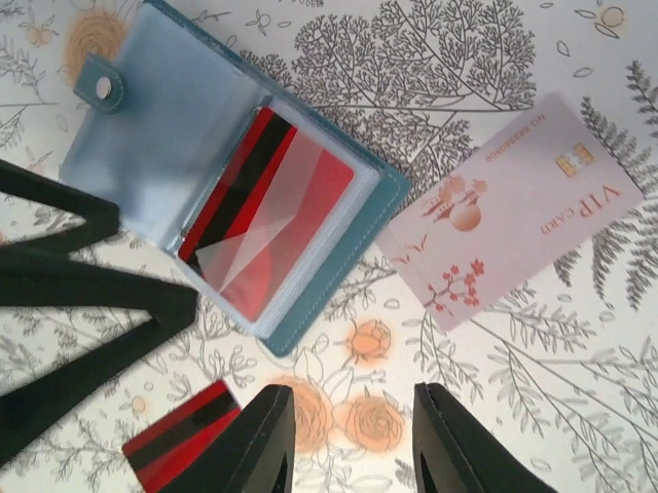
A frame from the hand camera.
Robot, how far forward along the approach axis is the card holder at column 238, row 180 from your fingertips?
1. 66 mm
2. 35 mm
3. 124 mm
3
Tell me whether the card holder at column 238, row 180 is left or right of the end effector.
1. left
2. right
1
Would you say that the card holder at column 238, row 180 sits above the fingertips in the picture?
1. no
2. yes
2
